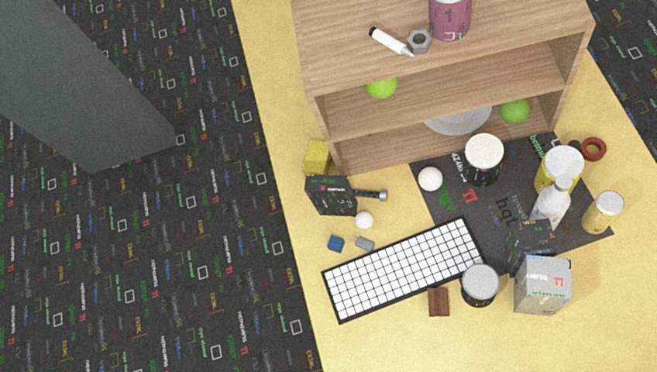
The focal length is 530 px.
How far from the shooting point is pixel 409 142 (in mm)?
1329

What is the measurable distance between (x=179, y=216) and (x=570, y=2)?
1837 mm

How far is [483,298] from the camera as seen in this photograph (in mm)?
1062

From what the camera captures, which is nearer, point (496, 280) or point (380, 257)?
point (496, 280)

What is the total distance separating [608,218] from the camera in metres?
1.070

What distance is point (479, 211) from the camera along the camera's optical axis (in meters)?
1.240

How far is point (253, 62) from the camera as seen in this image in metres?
1.538

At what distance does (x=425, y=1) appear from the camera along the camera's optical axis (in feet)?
3.336

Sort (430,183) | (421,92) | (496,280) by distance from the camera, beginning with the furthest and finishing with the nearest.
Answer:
(430,183) → (421,92) → (496,280)

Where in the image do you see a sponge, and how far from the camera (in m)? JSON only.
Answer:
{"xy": [317, 159], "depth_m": 1.336}

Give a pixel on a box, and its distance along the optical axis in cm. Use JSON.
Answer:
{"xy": [331, 194], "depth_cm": 117.3}

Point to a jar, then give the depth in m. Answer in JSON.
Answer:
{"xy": [559, 165], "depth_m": 1.113}

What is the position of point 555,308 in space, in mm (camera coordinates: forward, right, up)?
(1044, 443, -240)

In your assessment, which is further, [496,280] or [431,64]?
[496,280]

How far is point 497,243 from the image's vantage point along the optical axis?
3.951 feet

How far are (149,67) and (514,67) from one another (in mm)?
2086

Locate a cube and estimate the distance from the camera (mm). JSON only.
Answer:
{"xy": [335, 243], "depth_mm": 1247}

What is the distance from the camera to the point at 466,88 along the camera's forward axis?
3.744 feet

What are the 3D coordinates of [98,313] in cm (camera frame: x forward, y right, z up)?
(225.5, -97.4, -53.9)

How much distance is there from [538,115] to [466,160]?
0.251m

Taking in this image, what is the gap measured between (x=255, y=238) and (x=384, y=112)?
1229 mm
